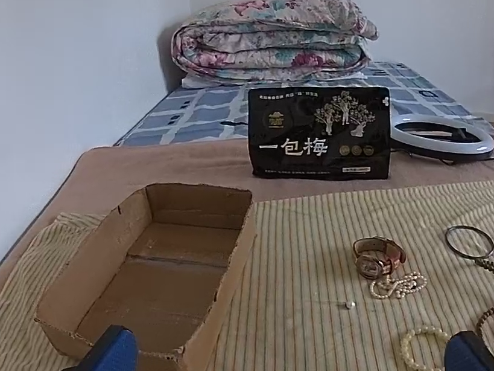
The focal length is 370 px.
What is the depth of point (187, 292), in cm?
39.9
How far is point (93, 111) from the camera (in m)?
0.768
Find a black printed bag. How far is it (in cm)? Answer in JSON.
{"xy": [304, 132], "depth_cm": 59.7}
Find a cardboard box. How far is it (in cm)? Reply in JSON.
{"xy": [160, 267], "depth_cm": 43.1}
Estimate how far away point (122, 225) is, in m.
0.446
